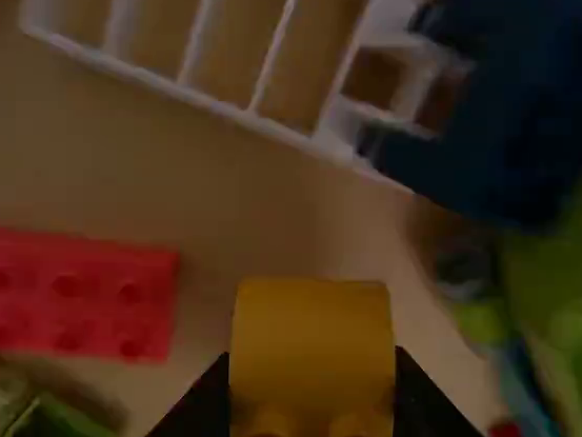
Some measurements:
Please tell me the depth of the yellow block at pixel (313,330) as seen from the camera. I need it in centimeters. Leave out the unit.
7.4

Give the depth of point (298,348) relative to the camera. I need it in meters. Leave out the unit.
0.073

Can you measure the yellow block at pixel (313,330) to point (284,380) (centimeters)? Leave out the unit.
1.0

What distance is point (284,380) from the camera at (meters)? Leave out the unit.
0.072

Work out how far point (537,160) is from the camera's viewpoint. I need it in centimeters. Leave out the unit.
6.9

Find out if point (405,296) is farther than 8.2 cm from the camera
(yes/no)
Yes.

